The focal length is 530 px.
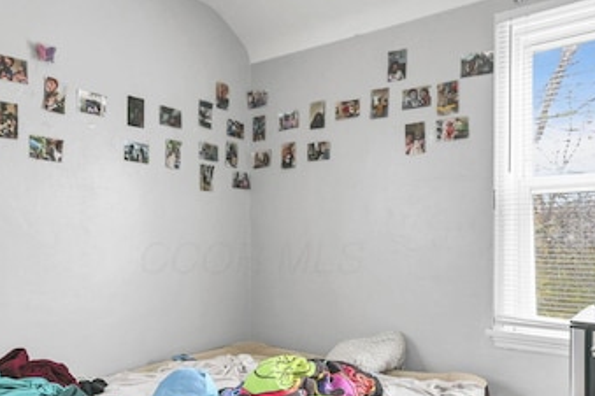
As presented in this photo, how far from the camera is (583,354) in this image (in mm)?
1668

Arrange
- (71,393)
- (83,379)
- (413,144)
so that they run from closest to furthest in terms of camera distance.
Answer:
(71,393) → (83,379) → (413,144)

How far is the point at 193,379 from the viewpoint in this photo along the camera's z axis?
6.35 ft

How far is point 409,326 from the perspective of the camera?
3002mm

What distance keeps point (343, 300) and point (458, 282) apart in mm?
713

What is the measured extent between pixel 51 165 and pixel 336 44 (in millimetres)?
1842

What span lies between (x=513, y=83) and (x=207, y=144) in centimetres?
175

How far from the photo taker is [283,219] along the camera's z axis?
3.55 m

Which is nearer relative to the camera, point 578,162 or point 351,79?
point 578,162

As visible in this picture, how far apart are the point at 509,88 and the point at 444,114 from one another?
0.33 metres

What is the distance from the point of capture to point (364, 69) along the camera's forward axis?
10.8 feet

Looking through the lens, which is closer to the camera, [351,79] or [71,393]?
[71,393]

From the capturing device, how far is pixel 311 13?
11.1 feet

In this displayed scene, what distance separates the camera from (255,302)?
364 cm

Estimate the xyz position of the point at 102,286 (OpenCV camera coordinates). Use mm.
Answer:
(-1039, 473, 2720)

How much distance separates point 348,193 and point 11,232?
6.17 feet

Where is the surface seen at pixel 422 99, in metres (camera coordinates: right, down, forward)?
(0.67, -0.52, 3.06)

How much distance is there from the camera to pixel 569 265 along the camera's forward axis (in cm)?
266

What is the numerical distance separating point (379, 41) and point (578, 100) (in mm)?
1100

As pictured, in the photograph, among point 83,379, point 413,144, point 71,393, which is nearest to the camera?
point 71,393

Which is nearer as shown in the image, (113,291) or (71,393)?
(71,393)

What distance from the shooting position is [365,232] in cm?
321

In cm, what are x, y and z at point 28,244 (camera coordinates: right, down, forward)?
(-127, 22, 241)
